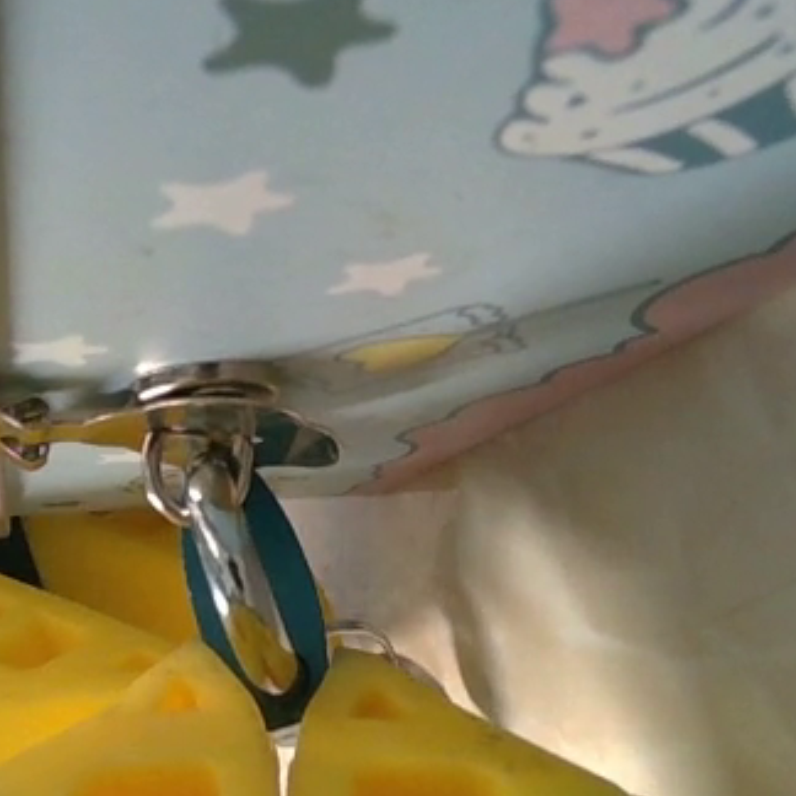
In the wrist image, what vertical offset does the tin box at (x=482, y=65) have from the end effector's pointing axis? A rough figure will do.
6 cm up.
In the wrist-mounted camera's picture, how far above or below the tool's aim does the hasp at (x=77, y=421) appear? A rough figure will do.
Should be 2 cm up.
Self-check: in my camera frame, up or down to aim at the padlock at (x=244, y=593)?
Head up to aim at the padlock at (x=244, y=593).
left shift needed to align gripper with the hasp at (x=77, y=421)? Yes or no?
Yes.
